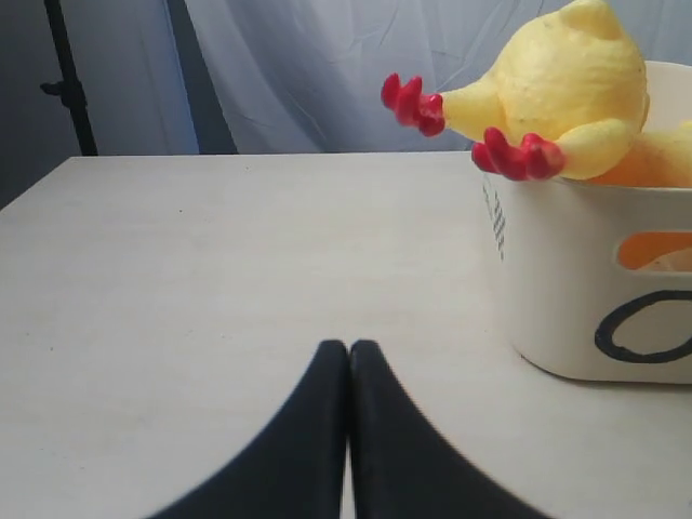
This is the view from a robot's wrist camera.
Operator: What is the Euclidean distance between pixel (x=22, y=146) and pixel (x=53, y=58), in meters? Leave out the unit.
Robot: 0.217
Operator: Estimate the camera's range to pixel (x=532, y=483). Give it in meters. Leave out the unit.
Robot: 0.294
Operator: how far away is pixel (x=110, y=77) from the camera in this shot
Give it in meters. Leave out the unit.
Robot: 1.031
Operator: If I'm looking through this camera, how far away is pixel (x=300, y=197), in meters? Leave out the unit.
Robot: 0.600
Operator: Looking at this photo, what's the depth of pixel (x=22, y=146), in meters? Leave out the unit.
Robot: 1.060
Operator: Estimate the distance that separates pixel (x=300, y=197) and pixel (x=532, y=483). Give it in meters. Leave out the unit.
Robot: 0.386
Operator: Determine whether pixel (x=142, y=147) is positioned at a distance of less than 0.5 meters from the camera. Return a boolean.
Robot: false
